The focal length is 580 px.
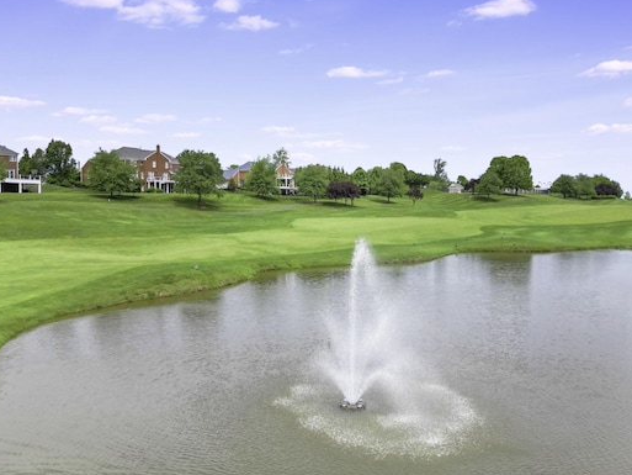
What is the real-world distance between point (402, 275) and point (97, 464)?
4431 centimetres

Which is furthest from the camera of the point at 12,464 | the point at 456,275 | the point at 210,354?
the point at 456,275

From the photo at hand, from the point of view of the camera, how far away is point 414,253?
75.2 meters

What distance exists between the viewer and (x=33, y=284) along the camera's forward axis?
50.5 m

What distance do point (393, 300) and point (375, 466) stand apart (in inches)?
1145

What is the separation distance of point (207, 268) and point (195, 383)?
96.2 feet

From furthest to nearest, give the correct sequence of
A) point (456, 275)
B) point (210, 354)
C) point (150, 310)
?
1. point (456, 275)
2. point (150, 310)
3. point (210, 354)

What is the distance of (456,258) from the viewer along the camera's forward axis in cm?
7493

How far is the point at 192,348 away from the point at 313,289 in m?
20.4

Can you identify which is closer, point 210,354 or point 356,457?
point 356,457

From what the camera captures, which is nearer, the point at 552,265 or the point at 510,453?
the point at 510,453

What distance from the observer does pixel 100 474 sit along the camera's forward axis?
2150 centimetres

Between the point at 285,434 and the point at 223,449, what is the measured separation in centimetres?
261

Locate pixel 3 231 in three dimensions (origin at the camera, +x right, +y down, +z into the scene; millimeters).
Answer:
(-42018, -847, 79585)

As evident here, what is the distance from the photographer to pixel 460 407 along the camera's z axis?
26.8 meters

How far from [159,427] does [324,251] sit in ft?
164

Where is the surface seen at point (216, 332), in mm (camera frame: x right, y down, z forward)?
(-6826, 6520, 40146)

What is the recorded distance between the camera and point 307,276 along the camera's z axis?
6179cm

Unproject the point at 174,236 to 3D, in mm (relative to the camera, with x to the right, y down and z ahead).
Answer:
(-19506, -173, 80573)

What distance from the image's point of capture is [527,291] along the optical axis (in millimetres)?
53202

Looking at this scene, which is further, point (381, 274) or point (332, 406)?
point (381, 274)

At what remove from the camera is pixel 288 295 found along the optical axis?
52.3 m

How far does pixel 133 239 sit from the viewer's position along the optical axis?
76.2 meters
